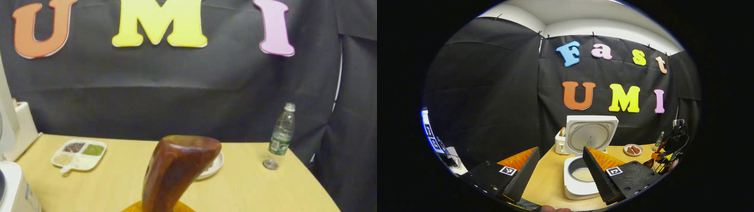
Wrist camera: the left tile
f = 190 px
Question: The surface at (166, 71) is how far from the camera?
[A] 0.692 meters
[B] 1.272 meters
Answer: A

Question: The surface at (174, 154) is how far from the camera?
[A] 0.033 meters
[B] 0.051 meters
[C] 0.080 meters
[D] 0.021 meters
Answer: C

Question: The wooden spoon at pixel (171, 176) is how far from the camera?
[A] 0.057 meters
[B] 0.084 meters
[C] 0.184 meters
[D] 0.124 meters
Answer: B

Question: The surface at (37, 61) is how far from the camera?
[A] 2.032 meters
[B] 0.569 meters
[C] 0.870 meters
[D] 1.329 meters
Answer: B

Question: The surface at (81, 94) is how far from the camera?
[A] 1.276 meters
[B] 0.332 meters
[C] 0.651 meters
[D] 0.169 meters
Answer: C

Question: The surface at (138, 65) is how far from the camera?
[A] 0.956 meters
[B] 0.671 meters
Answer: B

